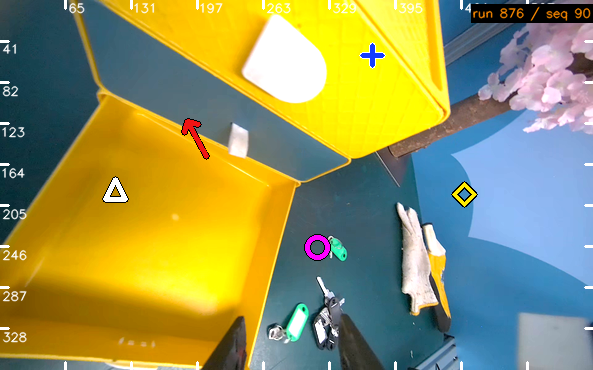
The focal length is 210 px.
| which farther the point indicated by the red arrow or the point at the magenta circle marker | point at the magenta circle marker |
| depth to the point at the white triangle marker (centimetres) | 19.7 |
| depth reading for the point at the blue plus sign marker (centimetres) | 9.5 |
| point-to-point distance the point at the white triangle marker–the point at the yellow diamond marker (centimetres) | 70.9 |
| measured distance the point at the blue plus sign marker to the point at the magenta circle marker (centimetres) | 27.2 |
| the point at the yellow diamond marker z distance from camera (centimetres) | 54.2 |
